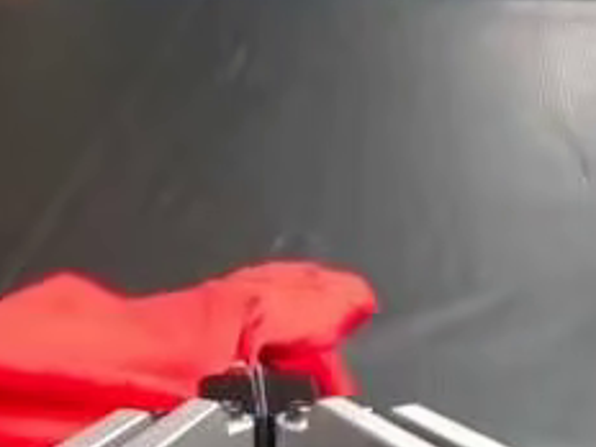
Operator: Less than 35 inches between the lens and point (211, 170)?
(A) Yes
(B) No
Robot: A
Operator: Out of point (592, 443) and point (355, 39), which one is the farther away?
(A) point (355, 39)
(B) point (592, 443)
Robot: A
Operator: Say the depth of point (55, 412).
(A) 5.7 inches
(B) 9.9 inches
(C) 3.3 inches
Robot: B
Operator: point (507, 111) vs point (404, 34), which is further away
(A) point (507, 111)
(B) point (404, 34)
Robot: B
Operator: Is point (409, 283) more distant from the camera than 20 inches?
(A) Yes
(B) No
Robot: B
